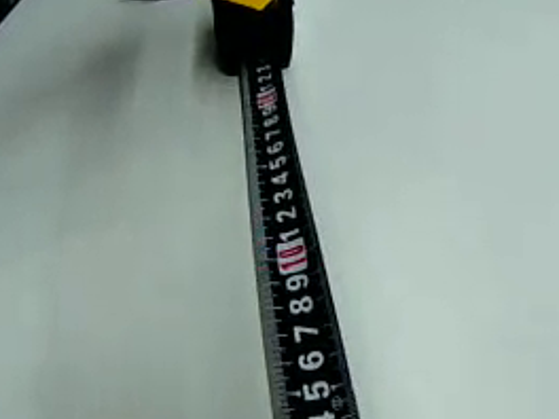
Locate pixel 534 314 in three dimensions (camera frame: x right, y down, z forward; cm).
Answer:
(9.6, 3.6, 14.6)

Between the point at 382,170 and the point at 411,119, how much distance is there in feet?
0.137

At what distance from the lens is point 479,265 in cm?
16.2

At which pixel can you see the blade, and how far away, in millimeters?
[293,293], 148 millimeters

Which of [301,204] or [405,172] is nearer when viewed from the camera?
[301,204]

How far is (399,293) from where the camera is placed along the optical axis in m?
0.158

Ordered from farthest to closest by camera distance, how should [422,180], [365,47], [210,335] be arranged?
1. [365,47]
2. [422,180]
3. [210,335]

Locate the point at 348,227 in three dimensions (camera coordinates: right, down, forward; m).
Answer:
(0.028, 0.007, 0.180)

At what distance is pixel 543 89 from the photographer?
23.7cm

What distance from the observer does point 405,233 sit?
17.5cm

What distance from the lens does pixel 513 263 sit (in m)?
0.162

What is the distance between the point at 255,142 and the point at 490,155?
4.40 inches

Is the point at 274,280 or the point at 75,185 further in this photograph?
the point at 75,185

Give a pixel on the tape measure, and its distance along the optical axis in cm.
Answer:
[265,37], 23.6 cm

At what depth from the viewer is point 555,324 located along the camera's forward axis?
0.467 feet

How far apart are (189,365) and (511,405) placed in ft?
0.374

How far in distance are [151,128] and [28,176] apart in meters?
0.077

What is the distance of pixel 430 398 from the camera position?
132mm

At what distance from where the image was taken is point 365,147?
209mm
